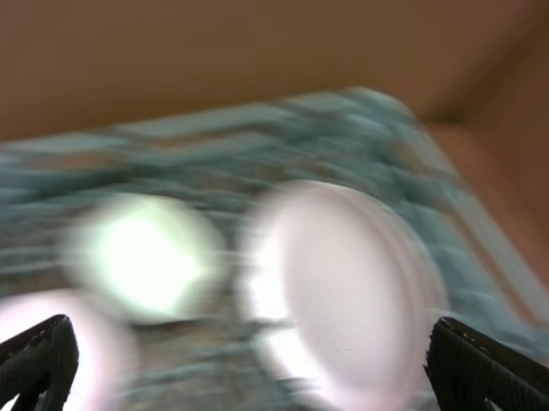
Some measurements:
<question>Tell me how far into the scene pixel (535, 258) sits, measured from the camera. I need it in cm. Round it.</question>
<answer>approximately 55 centimeters</answer>
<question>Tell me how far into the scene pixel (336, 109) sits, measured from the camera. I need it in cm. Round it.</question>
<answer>approximately 45 centimeters</answer>
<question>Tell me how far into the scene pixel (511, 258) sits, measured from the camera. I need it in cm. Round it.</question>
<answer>approximately 41 centimeters</answer>
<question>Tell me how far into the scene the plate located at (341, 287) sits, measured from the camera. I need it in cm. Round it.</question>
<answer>approximately 32 centimeters</answer>
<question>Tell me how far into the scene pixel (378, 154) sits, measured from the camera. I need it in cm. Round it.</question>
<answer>approximately 51 centimeters</answer>
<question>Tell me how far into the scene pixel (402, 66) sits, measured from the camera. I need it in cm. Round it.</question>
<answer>approximately 51 centimeters</answer>
